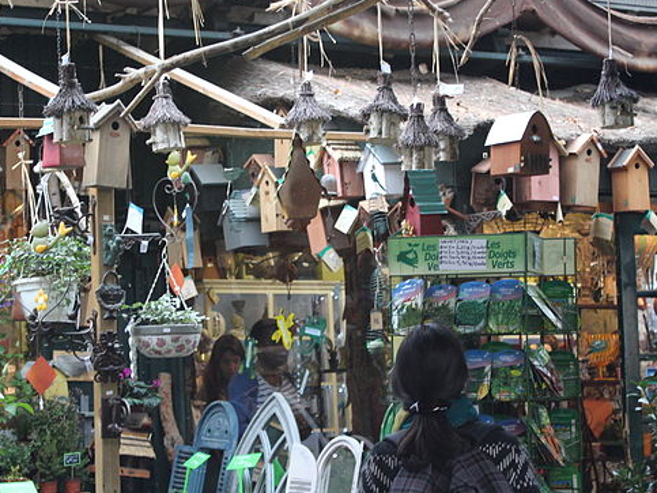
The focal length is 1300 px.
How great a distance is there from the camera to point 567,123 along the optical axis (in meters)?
8.70

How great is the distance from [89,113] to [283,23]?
91 cm

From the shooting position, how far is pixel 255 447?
26.6ft

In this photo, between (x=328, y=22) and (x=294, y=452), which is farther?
(x=294, y=452)

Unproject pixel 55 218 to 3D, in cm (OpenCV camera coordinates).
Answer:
(-133, -14, 627)

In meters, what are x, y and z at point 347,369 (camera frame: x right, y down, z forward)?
(0.12, 0.81, 8.59)

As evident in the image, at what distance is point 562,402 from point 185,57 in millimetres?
2347

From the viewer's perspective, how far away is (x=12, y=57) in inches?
337

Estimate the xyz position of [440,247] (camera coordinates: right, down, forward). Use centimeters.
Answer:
(45, 0, 531)

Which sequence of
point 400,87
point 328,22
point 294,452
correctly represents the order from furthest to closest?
point 400,87 → point 294,452 → point 328,22

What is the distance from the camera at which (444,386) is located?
324 cm

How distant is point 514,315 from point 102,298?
5.62ft

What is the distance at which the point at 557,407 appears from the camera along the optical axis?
5619 millimetres

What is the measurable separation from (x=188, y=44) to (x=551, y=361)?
4430mm

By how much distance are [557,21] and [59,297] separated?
4.88m

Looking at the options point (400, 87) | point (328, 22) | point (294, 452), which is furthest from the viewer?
point (400, 87)

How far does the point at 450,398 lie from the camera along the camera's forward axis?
10.7 ft

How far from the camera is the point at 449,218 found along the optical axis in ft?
26.1

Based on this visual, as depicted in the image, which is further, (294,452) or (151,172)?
(151,172)

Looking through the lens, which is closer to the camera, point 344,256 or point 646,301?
point 344,256

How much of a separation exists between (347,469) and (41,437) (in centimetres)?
196

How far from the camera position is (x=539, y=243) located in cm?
553

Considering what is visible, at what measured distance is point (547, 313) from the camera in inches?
212
